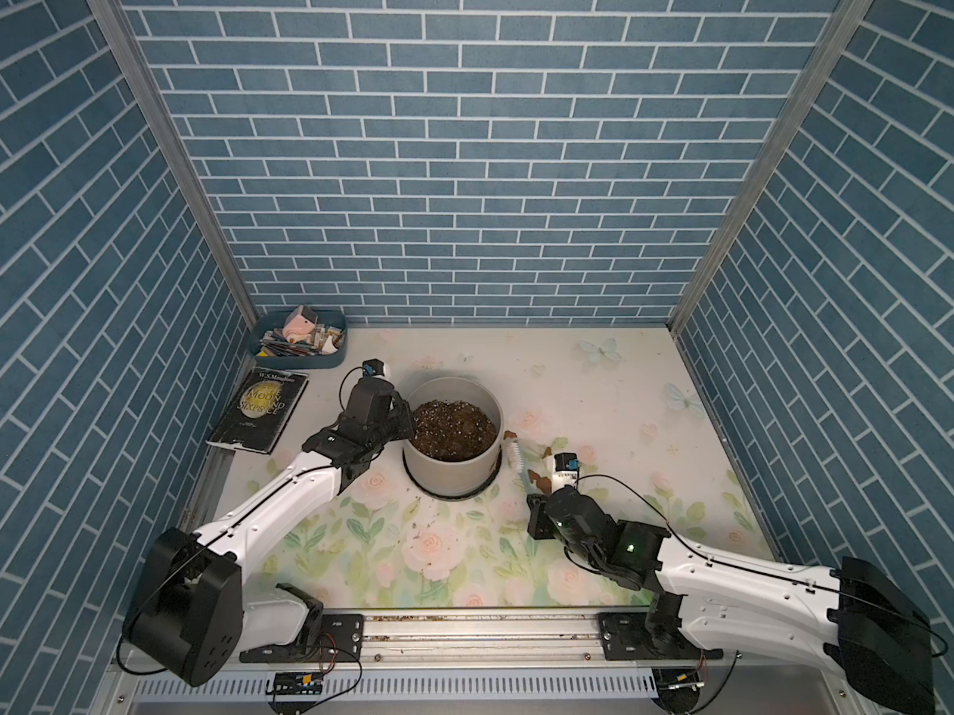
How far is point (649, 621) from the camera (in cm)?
67.1
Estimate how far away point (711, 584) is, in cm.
52.3
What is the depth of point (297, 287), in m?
1.165
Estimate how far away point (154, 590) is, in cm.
42.0
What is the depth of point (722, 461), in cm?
98.9
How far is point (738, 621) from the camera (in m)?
0.575
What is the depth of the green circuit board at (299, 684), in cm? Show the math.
Actual size ≈ 8.1 cm
Opposite edges: (275, 684), (323, 684)
Size in the image = 323 - 275 = 48 px
Focal length ≈ 440 px
Depth = focal length * actual size / size in the image = 440 * 8.1 / 48 = 74.2 cm
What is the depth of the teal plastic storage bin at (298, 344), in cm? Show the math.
Actual size ≈ 12.5 cm
Opposite edges: (298, 320), (298, 367)
Size in the image = 367 - 320 = 47 px
Depth = focal length * actual size / size in the image = 440 * 12.5 / 47 = 117.0 cm
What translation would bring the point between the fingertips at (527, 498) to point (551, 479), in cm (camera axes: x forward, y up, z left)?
-8.1, 5.7, -2.7
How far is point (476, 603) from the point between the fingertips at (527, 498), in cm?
20.8
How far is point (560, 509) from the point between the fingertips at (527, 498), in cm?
20.9
